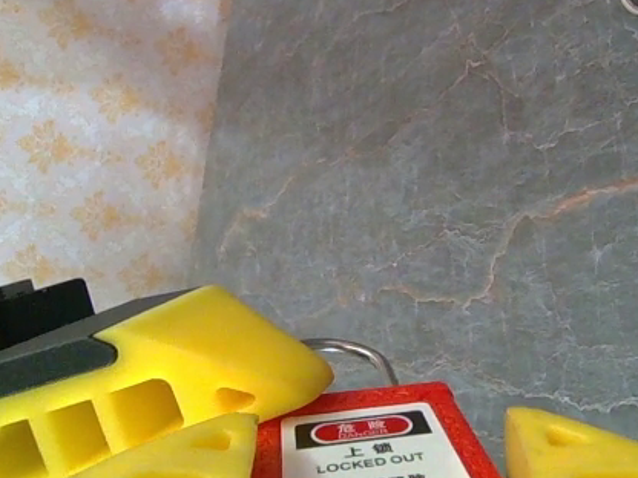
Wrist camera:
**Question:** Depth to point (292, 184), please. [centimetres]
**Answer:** Roughly 49.7 cm.

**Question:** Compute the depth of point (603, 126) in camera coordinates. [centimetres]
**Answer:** Point (603, 126) sits about 23.2 cm away.

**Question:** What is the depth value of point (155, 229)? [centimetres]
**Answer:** 77.7 cm from the camera.

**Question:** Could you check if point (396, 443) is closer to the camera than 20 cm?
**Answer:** yes

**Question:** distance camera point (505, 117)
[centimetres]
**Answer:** Approximately 28.4 cm.

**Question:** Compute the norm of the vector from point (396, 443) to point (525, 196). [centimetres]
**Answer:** I get 20.1 cm.

